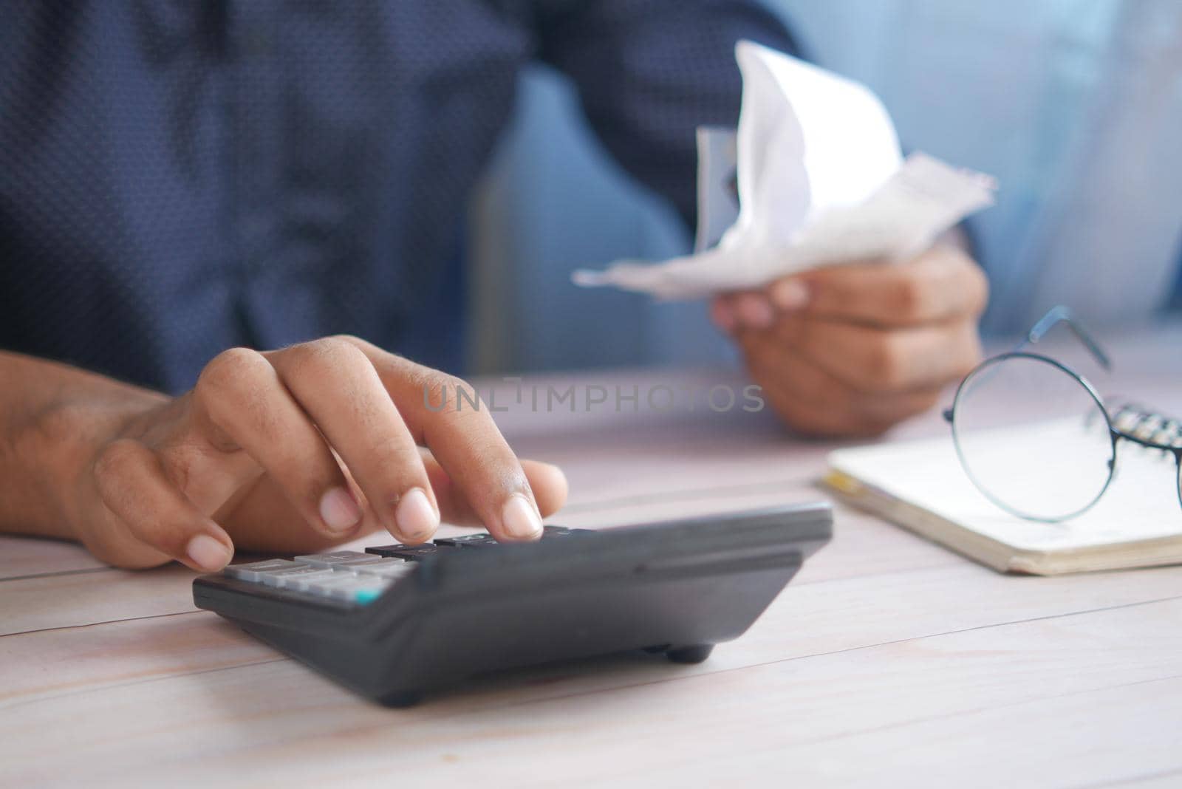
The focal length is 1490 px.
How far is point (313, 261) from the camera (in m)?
0.789
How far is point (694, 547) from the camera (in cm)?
37.2
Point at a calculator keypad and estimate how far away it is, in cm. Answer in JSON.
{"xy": [360, 568], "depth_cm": 42.2}
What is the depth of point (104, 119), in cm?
65.5
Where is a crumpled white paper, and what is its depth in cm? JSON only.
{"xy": [810, 187], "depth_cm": 61.5}
